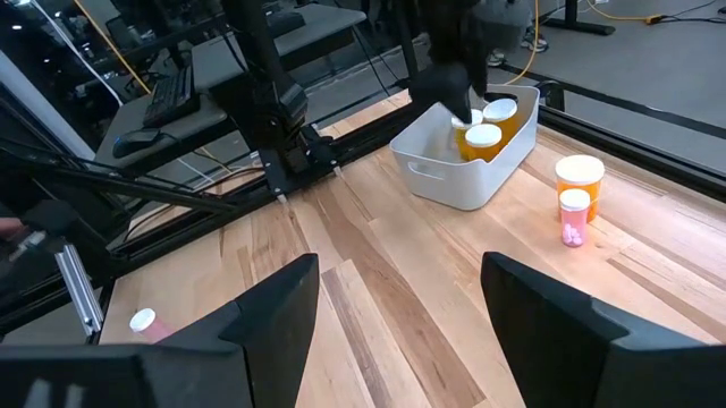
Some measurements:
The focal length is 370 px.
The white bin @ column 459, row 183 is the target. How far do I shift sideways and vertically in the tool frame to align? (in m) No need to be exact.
Right 0.10 m and down 0.08 m.

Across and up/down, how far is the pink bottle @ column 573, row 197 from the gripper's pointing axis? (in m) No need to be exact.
Right 0.19 m and down 0.07 m.

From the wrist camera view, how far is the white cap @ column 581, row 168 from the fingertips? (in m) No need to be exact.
Around 0.35 m.

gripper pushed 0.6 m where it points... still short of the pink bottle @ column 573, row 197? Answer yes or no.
No.

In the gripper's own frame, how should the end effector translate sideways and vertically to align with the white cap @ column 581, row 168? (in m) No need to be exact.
Right 0.21 m and down 0.04 m.

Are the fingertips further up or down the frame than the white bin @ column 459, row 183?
Down.

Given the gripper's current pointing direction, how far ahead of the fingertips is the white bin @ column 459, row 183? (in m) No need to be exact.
Around 0.34 m.

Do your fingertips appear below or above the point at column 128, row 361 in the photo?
Above.

